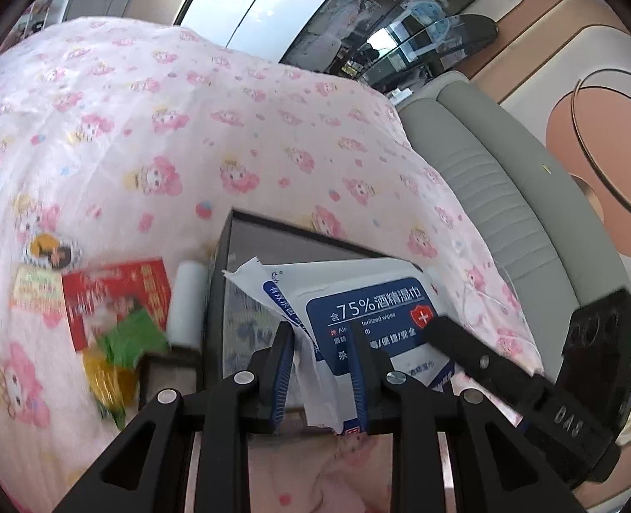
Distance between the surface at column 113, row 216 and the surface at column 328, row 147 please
56.1cm
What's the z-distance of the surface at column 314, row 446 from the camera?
25.7cm
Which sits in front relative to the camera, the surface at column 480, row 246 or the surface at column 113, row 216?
the surface at column 113, row 216
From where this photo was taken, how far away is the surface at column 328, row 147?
66.7cm
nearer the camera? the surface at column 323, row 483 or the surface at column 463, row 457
the surface at column 463, row 457
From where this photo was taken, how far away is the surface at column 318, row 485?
22.1cm
